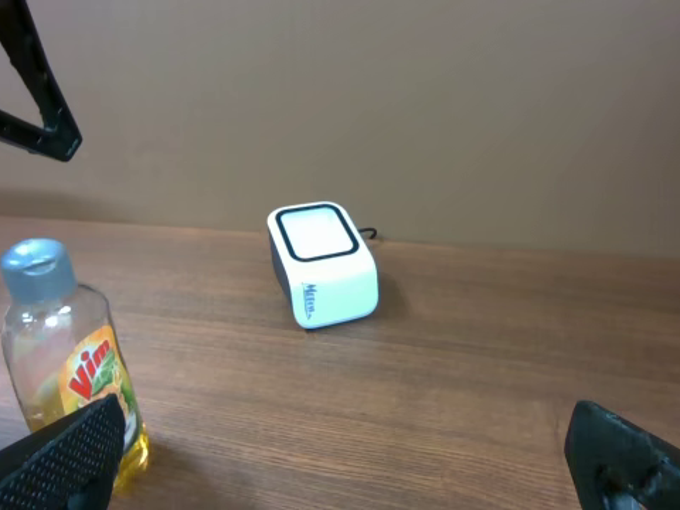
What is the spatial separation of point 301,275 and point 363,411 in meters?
0.14

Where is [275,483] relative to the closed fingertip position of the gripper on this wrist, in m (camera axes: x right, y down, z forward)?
(-0.042, 0.113, 0.201)

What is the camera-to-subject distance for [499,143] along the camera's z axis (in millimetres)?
547

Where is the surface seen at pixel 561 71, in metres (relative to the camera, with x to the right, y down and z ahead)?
(0.244, -0.202, 0.498)

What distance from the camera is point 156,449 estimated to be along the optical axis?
0.32 metres

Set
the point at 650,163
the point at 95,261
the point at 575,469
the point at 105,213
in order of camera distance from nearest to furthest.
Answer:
the point at 575,469 < the point at 650,163 < the point at 95,261 < the point at 105,213

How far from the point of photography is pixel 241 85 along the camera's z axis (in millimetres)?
586

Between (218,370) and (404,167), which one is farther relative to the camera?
(404,167)

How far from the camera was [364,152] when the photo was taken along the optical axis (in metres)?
0.59

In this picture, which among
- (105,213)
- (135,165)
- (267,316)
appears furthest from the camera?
(105,213)

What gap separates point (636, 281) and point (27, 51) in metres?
0.58

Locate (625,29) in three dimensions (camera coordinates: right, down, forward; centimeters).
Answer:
(29.6, -23.4, 46.7)

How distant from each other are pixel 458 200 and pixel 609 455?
1.747 ft

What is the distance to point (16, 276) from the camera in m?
0.23

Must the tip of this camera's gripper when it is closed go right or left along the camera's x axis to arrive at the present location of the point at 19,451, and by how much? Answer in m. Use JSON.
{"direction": "left", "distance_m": 0.049}

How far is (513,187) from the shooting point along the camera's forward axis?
567 mm

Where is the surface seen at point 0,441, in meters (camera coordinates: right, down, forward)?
(-0.246, 0.135, 0.333)

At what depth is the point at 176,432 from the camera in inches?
13.23

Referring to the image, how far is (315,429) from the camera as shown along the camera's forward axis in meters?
0.34

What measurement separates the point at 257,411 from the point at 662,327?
386 mm

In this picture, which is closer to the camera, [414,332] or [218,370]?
[218,370]

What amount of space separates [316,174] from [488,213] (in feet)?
0.76

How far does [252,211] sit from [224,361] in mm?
302

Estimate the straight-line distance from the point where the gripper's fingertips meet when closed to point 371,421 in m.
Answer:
0.26

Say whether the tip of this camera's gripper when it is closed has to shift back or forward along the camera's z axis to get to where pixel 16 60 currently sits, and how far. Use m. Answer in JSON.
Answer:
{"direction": "forward", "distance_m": 0.079}

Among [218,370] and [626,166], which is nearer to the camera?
[218,370]

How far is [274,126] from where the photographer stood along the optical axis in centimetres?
60.1
